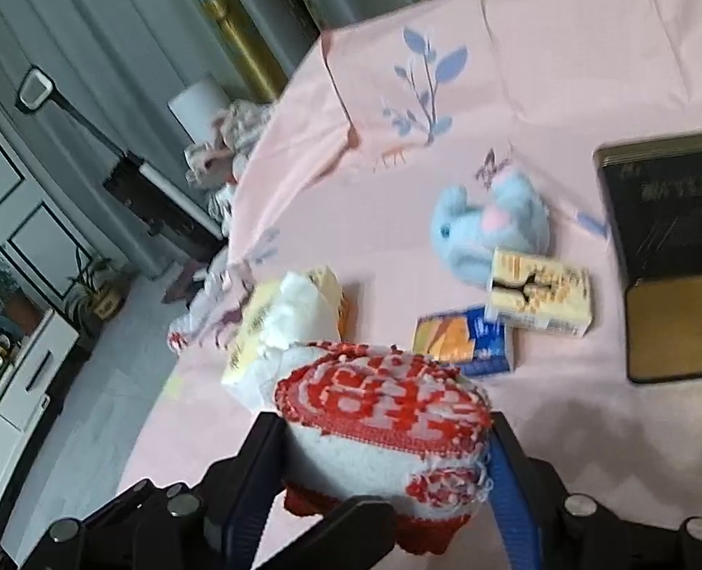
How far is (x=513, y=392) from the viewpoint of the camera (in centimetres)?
26.6

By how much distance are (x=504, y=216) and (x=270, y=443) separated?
25.0 cm

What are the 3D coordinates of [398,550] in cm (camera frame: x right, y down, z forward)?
(2.6, 16.0, 22.3)

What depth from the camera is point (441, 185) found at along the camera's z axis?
1.640ft

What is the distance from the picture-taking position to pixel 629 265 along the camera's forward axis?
0.594ft

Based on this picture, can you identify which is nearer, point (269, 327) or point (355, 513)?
point (355, 513)

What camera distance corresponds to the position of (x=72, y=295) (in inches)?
81.67

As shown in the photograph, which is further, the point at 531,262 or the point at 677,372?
the point at 531,262

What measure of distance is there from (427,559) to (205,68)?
1.439 m

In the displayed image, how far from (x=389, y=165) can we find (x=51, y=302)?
220.6cm

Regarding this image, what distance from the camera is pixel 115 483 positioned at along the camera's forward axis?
1.214 m

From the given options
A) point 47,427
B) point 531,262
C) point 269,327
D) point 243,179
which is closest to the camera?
point 531,262

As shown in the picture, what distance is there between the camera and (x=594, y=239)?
0.321 m

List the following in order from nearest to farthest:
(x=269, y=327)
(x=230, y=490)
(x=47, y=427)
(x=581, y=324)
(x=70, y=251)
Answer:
(x=230, y=490) → (x=581, y=324) → (x=269, y=327) → (x=47, y=427) → (x=70, y=251)

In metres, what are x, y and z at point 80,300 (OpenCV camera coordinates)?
(-1.518, 0.060, 2.064)

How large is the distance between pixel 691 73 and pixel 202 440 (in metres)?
0.713

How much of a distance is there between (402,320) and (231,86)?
1.193 m

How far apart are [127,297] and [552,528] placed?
8.437 ft

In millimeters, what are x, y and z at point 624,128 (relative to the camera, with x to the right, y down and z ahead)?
(314, -191, 406)

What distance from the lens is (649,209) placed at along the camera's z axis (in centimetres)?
19.4

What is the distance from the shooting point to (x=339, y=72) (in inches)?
26.13

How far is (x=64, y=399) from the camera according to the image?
1795 millimetres

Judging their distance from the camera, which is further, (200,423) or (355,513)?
(200,423)
